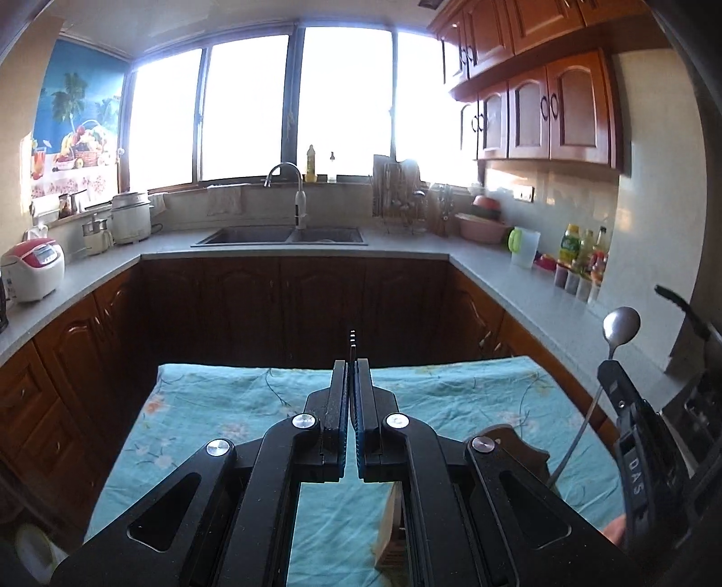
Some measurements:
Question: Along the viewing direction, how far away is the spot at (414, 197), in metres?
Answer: 1.36

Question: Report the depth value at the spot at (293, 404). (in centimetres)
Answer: 41

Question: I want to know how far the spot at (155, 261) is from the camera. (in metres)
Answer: 1.05

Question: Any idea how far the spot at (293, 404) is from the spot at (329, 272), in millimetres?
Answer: 772

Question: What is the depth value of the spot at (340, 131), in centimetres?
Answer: 153

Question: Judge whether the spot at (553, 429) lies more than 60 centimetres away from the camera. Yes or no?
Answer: no

